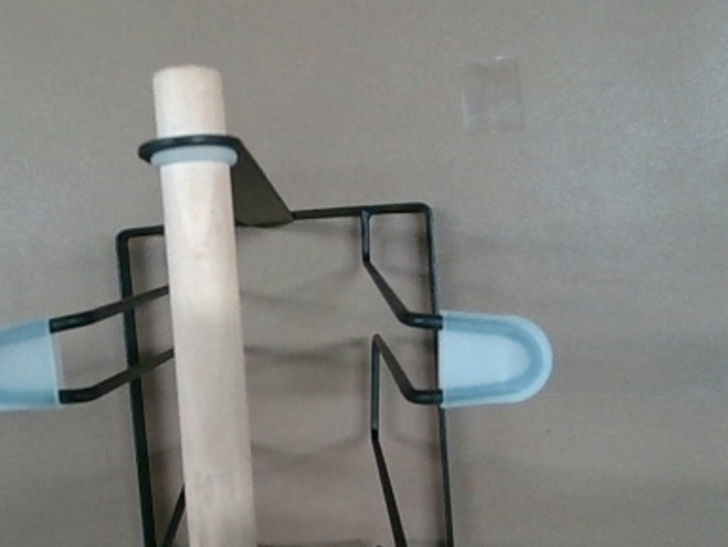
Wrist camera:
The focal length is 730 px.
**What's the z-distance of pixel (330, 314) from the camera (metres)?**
0.307 m.

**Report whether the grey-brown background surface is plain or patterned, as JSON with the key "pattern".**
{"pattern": "plain"}

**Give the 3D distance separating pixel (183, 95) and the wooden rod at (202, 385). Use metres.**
0.052 m.

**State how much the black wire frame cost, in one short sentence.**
I can't tell the frame's price from the photo.

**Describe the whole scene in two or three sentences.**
A pale wooden rod passes through a black ring at the top of a black wire frame. Two bent wire arms with translucent light-blue tips stick out to the left and right of the frame. Behind them is a plain grey-brown surface with a small clear square patch on it near the top right.

